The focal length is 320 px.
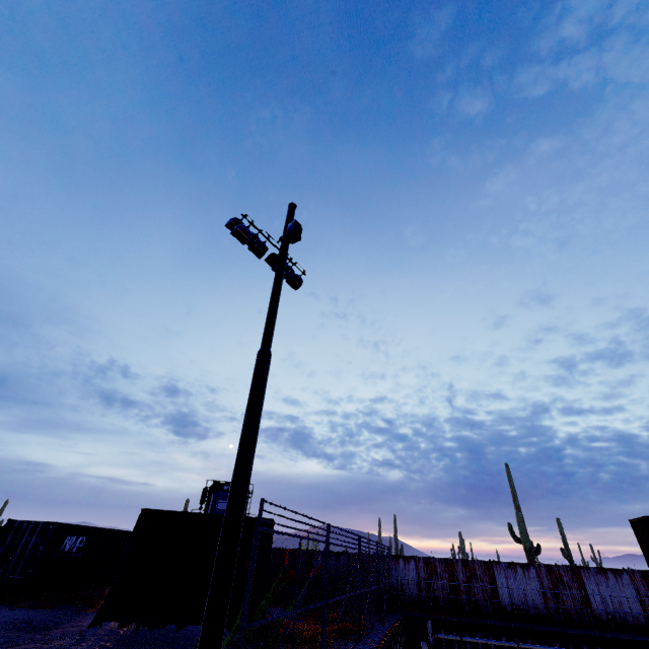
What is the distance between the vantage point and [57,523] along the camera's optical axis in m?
13.8

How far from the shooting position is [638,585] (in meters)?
15.4

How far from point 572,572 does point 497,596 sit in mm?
3908

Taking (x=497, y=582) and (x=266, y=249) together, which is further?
(x=497, y=582)

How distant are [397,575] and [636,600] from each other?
10969 mm

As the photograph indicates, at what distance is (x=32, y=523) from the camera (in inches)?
543

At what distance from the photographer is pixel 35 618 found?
995cm

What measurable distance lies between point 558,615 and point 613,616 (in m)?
2.28

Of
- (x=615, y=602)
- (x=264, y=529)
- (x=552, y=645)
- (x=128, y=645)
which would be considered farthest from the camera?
(x=615, y=602)

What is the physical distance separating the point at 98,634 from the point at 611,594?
70.0ft

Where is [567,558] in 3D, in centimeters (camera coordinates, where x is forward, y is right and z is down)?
(2327, 1741, 1676)

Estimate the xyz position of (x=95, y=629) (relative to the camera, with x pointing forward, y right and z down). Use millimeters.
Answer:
(8750, -6166, 8217)

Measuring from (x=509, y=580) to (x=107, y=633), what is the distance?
17997 mm

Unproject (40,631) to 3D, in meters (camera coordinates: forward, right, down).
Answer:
(9.06, -7.94, 8.57)

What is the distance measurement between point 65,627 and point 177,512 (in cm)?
508

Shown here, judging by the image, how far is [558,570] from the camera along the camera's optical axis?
16.4m

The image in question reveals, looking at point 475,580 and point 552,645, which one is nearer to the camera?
point 552,645

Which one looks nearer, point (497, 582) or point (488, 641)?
point (488, 641)

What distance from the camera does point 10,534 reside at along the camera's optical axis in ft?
44.9

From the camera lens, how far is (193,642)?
8.39m

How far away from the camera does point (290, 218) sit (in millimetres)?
10328

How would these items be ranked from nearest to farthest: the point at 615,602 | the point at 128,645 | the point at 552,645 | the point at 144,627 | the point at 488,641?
the point at 488,641 → the point at 128,645 → the point at 144,627 → the point at 552,645 → the point at 615,602

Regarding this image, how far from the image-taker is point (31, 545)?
13297 millimetres
